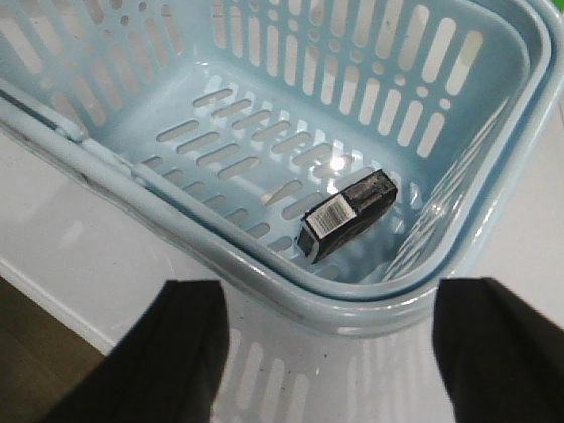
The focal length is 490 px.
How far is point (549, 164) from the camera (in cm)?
45.1
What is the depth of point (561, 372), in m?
0.07
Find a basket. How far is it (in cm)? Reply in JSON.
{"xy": [220, 89], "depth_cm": 45.9}
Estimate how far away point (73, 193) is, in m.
0.40
